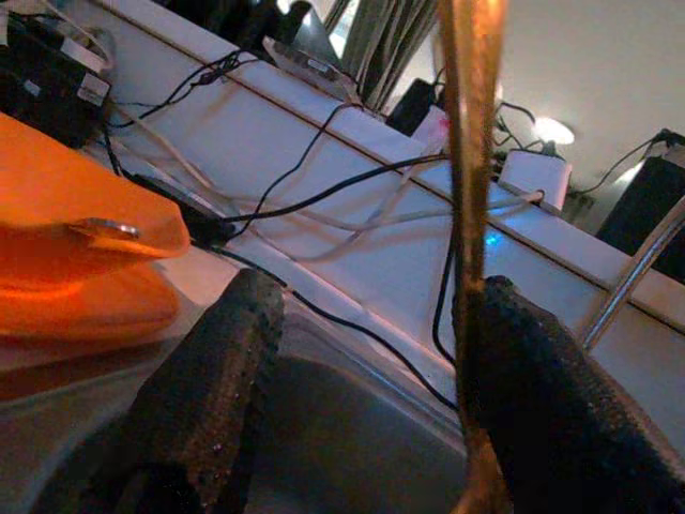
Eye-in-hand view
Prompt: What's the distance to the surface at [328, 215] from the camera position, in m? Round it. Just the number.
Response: 0.54

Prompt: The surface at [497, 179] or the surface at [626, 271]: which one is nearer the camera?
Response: surface at [626, 271]

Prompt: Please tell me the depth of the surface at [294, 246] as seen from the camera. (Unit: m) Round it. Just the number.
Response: 0.55

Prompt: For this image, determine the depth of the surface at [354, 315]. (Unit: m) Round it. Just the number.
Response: 0.52

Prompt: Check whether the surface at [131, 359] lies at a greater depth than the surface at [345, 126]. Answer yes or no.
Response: No.

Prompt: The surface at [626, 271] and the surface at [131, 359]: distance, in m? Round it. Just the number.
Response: 0.42

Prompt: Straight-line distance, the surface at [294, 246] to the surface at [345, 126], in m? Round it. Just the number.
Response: 0.16

